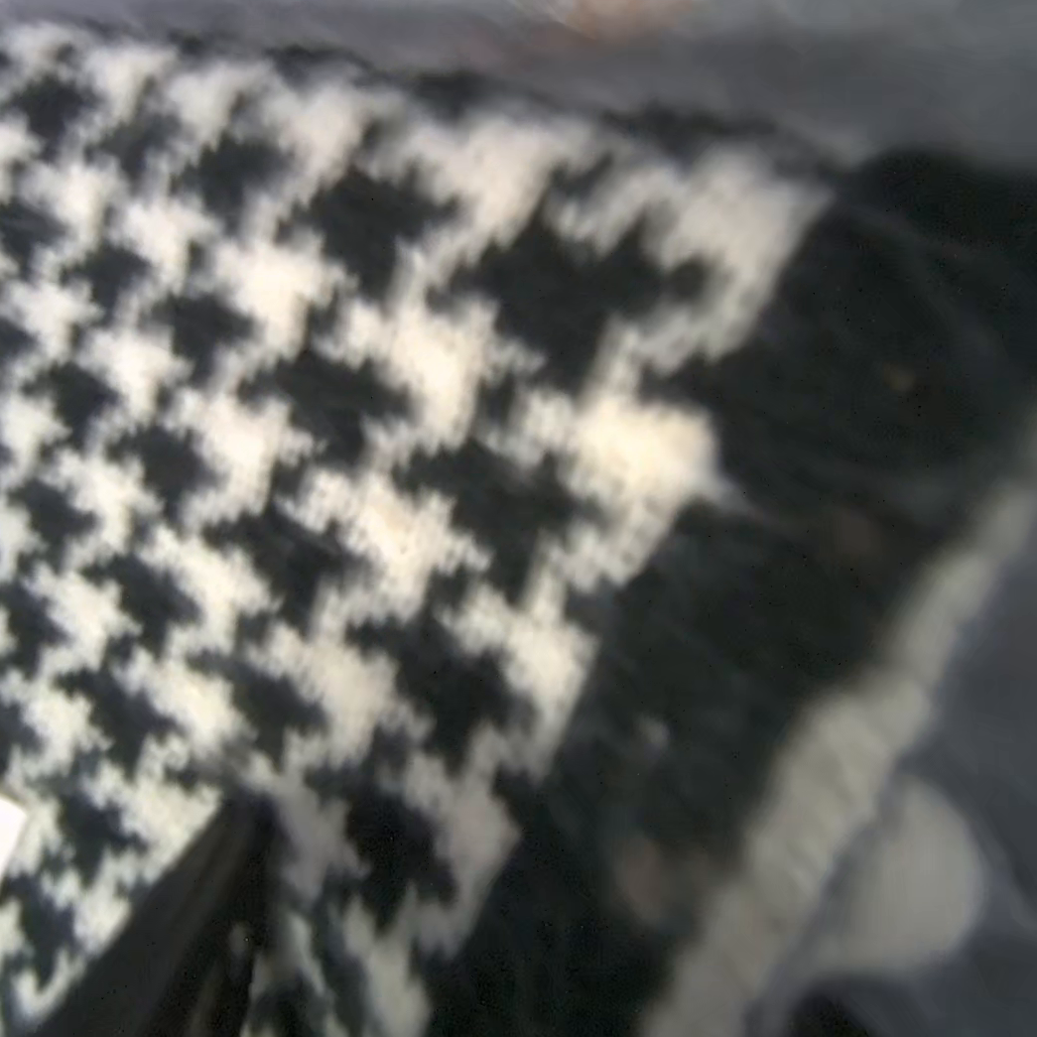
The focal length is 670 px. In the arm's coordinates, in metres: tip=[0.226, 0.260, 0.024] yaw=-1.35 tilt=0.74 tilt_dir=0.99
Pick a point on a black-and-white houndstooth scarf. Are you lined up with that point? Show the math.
Black-and-white houndstooth scarf: at (448, 442)
Where the gripper would land, going straight down: (440, 852)
Gap right in the image ≈ 0.010 m
Gap up in the image ≈ 0.053 m
Image right, in the arm's axes = (cos(yaw), sin(yaw)) = (cos(-1.35), sin(-1.35)) = (0.219, -0.976)
Image up, in the arm's axes = (-sin(yaw), cos(yaw)) = (0.976, 0.219)
Move = gap right × image right + gap up × image up = 0.010 × (0.219, -0.976) + 0.053 × (0.976, 0.219) = (0.054, 0.002) m
Target = tip + move = (0.226, 0.260) + (0.054, 0.002) = (0.280, 0.262) m
Distance to move = √(0.054² + 0.002²) = 0.054 m
Lined up (within 0.02 m)? 0.054 ≥ 0.02, so no
